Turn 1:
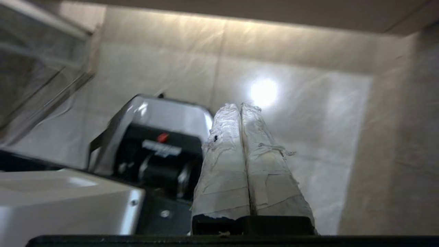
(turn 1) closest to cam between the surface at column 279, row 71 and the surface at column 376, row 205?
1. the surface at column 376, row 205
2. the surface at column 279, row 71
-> 1. the surface at column 376, row 205
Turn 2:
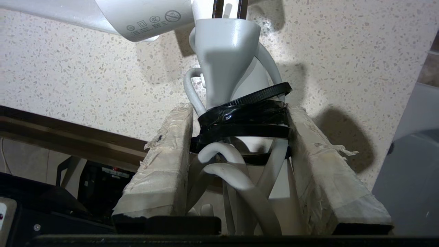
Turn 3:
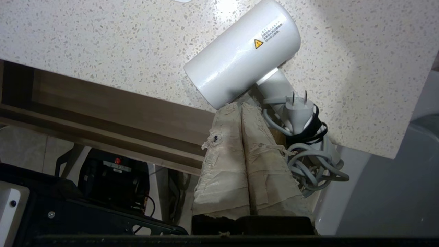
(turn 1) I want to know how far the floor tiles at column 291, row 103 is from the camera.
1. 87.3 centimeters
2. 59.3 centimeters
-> 1. 87.3 centimeters
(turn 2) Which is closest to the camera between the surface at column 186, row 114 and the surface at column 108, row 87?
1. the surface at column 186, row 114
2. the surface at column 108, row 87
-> 1. the surface at column 186, row 114
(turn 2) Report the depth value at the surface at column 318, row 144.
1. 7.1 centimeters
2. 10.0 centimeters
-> 2. 10.0 centimeters
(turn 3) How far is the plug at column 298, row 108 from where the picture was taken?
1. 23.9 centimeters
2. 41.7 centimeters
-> 1. 23.9 centimeters
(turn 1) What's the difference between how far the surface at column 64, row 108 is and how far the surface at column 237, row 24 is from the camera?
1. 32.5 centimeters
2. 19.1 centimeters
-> 2. 19.1 centimeters
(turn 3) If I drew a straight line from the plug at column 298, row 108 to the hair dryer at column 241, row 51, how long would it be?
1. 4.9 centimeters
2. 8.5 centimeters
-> 2. 8.5 centimeters
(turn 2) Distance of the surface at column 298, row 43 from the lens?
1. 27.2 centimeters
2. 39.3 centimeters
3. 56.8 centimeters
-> 1. 27.2 centimeters
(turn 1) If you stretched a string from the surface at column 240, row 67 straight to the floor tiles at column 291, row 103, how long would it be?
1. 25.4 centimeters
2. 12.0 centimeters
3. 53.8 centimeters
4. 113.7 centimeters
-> 1. 25.4 centimeters
